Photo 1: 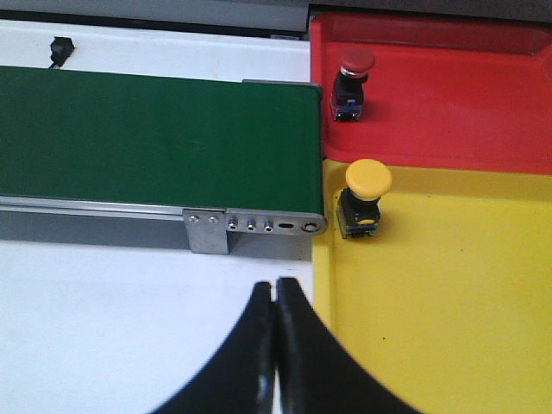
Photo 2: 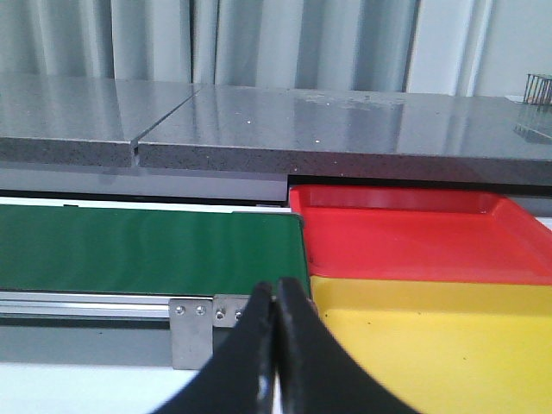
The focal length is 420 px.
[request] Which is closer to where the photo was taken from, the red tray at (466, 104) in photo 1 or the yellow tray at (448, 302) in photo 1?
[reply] The closer one is the yellow tray.
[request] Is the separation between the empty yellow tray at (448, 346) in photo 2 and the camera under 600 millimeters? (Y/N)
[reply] Y
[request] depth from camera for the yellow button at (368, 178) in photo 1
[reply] Maybe 341 millimeters.
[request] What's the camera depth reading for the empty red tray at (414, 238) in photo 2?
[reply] About 570 millimeters from the camera.
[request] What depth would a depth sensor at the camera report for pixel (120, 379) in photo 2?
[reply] 336 millimeters, roughly.
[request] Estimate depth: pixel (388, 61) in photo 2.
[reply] 1188 millimeters from the camera.
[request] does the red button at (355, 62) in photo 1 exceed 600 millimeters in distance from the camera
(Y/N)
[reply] N
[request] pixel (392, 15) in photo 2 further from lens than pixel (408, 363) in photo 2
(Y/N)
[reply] Y
